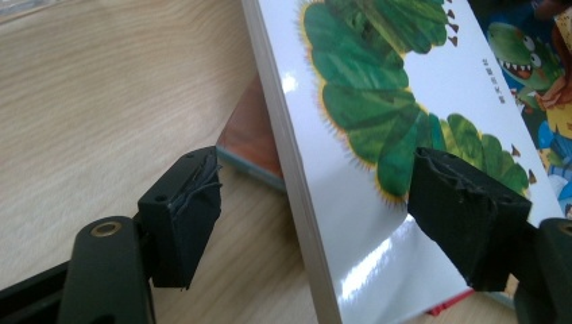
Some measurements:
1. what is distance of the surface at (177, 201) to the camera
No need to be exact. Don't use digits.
Seven centimetres
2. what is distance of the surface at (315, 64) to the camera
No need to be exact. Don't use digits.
Nine centimetres
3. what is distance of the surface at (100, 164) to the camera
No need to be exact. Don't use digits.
Eleven centimetres
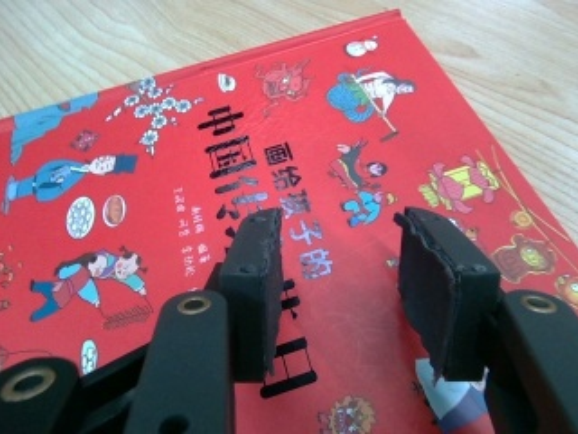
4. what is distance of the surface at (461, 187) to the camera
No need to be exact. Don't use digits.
Twelve centimetres
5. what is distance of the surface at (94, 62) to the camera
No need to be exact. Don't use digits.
Twenty-one centimetres
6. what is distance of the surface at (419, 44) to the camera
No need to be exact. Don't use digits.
Sixteen centimetres
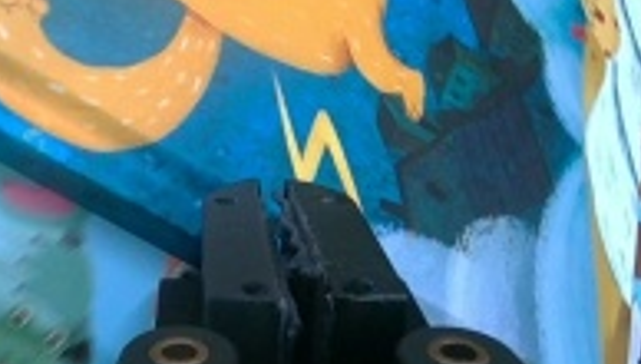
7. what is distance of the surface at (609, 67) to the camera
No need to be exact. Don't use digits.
Twenty centimetres
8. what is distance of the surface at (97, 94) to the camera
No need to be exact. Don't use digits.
Ten centimetres
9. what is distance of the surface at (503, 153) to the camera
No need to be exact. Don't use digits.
Sixteen centimetres
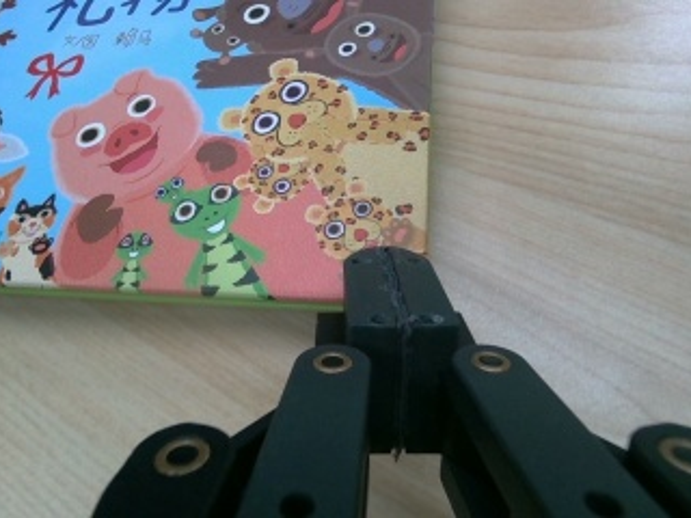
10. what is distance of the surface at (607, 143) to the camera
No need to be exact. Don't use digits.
Fourteen centimetres
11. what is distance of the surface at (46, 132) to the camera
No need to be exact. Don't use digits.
Fifteen centimetres
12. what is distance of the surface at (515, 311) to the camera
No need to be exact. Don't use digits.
Twelve centimetres
